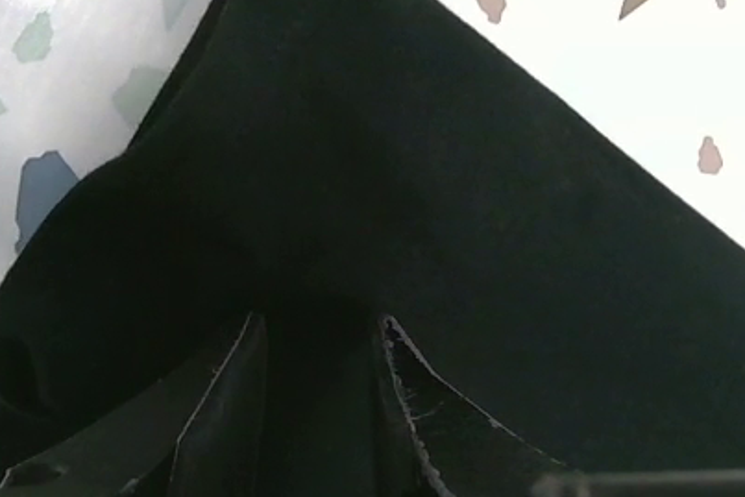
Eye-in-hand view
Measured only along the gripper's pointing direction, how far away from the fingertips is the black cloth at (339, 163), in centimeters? 3
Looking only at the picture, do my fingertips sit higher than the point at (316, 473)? Yes
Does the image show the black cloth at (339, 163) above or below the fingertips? Above
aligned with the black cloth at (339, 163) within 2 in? Yes
